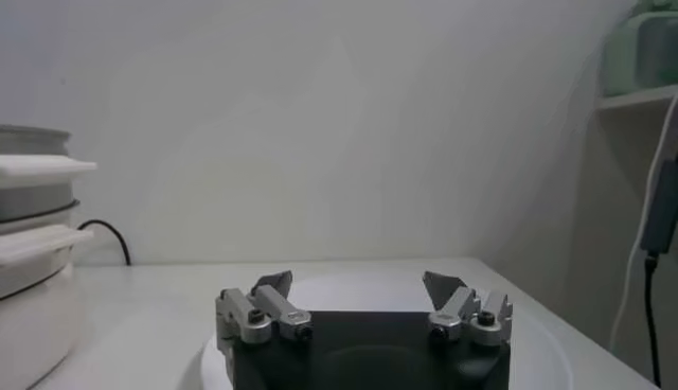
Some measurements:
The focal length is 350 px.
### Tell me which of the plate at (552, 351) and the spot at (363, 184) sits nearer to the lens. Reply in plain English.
Out of the plate at (552, 351) and the spot at (363, 184), closest to the camera is the plate at (552, 351).

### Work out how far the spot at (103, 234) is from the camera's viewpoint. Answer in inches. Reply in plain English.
The depth of the spot at (103, 234) is 24.6 inches.

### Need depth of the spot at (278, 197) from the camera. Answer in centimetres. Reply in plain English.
The depth of the spot at (278, 197) is 63.5 centimetres.

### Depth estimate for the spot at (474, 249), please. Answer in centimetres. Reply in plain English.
The range from the camera to the spot at (474, 249) is 68.0 centimetres.

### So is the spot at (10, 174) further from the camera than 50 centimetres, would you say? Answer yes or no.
no

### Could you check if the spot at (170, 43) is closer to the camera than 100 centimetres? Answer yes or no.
yes

